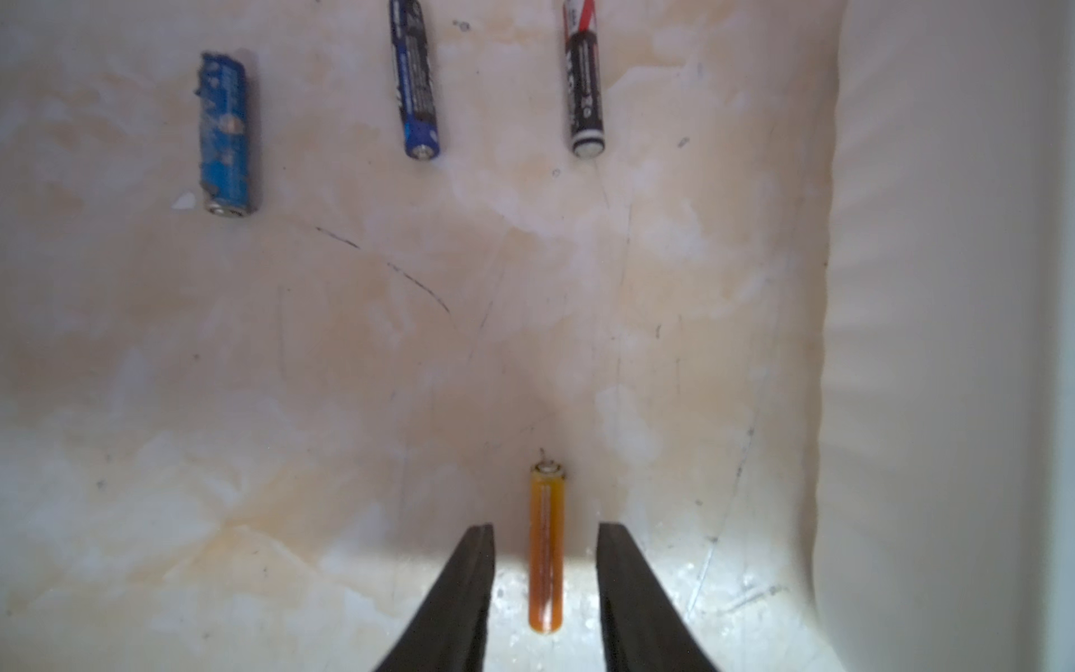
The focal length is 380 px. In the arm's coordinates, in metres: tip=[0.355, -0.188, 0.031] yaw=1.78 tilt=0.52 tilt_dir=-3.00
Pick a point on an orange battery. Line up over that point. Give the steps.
Orange battery: at (547, 558)
Going straight down, the gripper lands at: (541, 520)
Error right in the image ≈ 0.002 m
Error up in the image ≈ -0.011 m
Image right, in the arm's axes = (cos(yaw), sin(yaw)) = (cos(1.78), sin(1.78)) = (-0.208, 0.978)
Image up, in the arm's axes = (-sin(yaw), cos(yaw)) = (-0.978, -0.208)
Move = error right × image right + error up × image up = 0.002 × (-0.208, 0.978) + (-0.011) × (-0.978, -0.208) = (0.010, 0.004) m
Goal = tip + move = (0.355, -0.188) + (0.010, 0.004) = (0.365, -0.184) m
Length of the move = √(0.010² + 0.004²) = 0.011 m
Already lined up (within 0.02 m)? 0.011 < 0.02, so yes
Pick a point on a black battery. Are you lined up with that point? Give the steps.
Black battery: at (582, 86)
Going straight down, the gripper lands at: (541, 520)
Error right in the image ≈ 0.013 m
Error up in the image ≈ 0.119 m
Image right, in the arm's axes = (cos(yaw), sin(yaw)) = (cos(1.78), sin(1.78)) = (-0.208, 0.978)
Image up, in the arm's axes = (-sin(yaw), cos(yaw)) = (-0.978, -0.208)
Move = error right × image right + error up × image up = 0.013 × (-0.208, 0.978) + 0.119 × (-0.978, -0.208) = (-0.119, -0.012) m
Goal = tip + move = (0.355, -0.188) + (-0.119, -0.012) = (0.236, -0.200) m
Length of the move = √((-0.119)² + (-0.012)²) = 0.120 m
Lined up (within 0.02 m)? 0.120 ≥ 0.02, so no
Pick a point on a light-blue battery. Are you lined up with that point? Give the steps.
Light-blue battery: at (226, 133)
Going straight down, the gripper lands at: (541, 520)
Error right in the image ≈ -0.090 m
Error up in the image ≈ 0.104 m
Image right, in the arm's axes = (cos(yaw), sin(yaw)) = (cos(1.78), sin(1.78)) = (-0.208, 0.978)
Image up, in the arm's axes = (-sin(yaw), cos(yaw)) = (-0.978, -0.208)
Move = error right × image right + error up × image up = -0.090 × (-0.208, 0.978) + 0.104 × (-0.978, -0.208) = (-0.083, -0.110) m
Goal = tip + move = (0.355, -0.188) + (-0.083, -0.110) = (0.272, -0.298) m
Length of the move = √((-0.083)² + (-0.110)²) = 0.138 m
Lined up (within 0.02 m)? 0.138 ≥ 0.02, so no
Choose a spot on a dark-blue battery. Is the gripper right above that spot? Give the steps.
Dark-blue battery: at (415, 80)
Going straight down, the gripper lands at: (541, 520)
Error right in the image ≈ -0.037 m
Error up in the image ≈ 0.120 m
Image right, in the arm's axes = (cos(yaw), sin(yaw)) = (cos(1.78), sin(1.78)) = (-0.208, 0.978)
Image up, in the arm's axes = (-sin(yaw), cos(yaw)) = (-0.978, -0.208)
Move = error right × image right + error up × image up = -0.037 × (-0.208, 0.978) + 0.120 × (-0.978, -0.208) = (-0.110, -0.061) m
Goal = tip + move = (0.355, -0.188) + (-0.110, -0.061) = (0.245, -0.249) m
Length of the move = √((-0.110)² + (-0.061)²) = 0.126 m
Lined up (within 0.02 m)? 0.126 ≥ 0.02, so no
